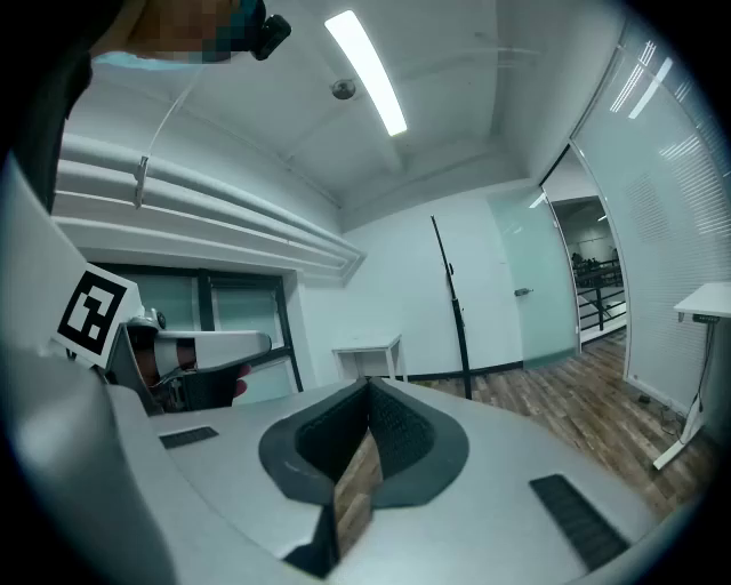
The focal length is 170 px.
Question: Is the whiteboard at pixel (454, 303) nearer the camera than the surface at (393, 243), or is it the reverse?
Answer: the whiteboard at pixel (454, 303)

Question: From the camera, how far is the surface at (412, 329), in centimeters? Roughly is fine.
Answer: around 247 centimeters

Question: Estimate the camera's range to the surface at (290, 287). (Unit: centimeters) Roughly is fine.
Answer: around 204 centimeters

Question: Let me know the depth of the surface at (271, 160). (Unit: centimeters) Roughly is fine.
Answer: around 181 centimeters

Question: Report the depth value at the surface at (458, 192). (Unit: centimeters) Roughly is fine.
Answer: around 220 centimeters

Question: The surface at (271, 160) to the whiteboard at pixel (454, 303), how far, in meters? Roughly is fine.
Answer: around 2.72 meters

